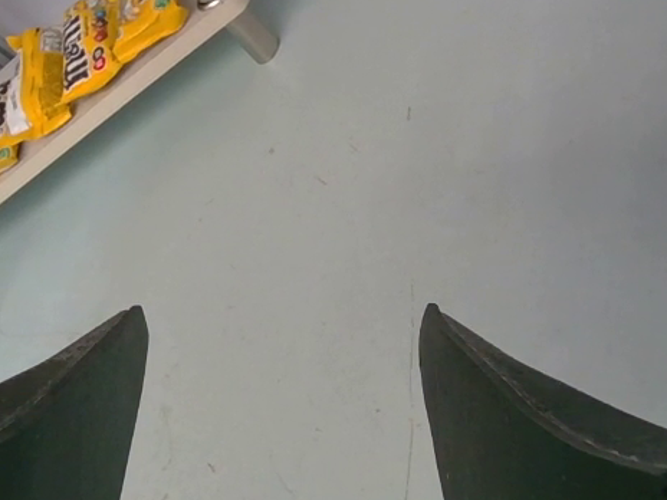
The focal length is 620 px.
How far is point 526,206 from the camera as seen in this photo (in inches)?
12.10

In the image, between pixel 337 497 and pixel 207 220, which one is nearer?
pixel 337 497

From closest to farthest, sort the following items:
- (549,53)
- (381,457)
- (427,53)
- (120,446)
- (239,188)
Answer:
1. (120,446)
2. (381,457)
3. (549,53)
4. (427,53)
5. (239,188)

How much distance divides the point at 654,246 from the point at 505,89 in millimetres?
123

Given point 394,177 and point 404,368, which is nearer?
point 404,368

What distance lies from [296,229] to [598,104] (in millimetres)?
179

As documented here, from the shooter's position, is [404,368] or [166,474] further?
[166,474]

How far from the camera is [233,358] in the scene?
1.208 feet

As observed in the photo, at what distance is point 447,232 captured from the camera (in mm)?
326

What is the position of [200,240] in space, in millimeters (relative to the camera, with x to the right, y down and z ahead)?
(-95, -7, 434)

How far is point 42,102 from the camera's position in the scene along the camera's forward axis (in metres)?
0.48

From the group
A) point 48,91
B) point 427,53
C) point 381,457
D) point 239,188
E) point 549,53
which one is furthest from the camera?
point 48,91

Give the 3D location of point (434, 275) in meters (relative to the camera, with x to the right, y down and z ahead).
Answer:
(0.050, 0.013, 0.318)

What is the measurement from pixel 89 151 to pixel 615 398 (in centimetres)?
50.7

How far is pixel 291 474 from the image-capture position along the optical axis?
31.2 cm

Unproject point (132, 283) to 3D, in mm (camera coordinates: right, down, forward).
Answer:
(-151, 25, 454)

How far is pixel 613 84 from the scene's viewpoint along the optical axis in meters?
0.31

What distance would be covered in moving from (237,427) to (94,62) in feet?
0.98

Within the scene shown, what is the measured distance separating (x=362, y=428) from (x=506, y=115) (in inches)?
7.07

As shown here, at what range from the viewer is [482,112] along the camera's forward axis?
0.35m

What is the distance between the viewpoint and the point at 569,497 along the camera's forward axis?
2.91 inches

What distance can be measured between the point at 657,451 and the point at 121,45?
0.45 metres

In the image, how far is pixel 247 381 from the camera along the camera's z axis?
13.91 inches
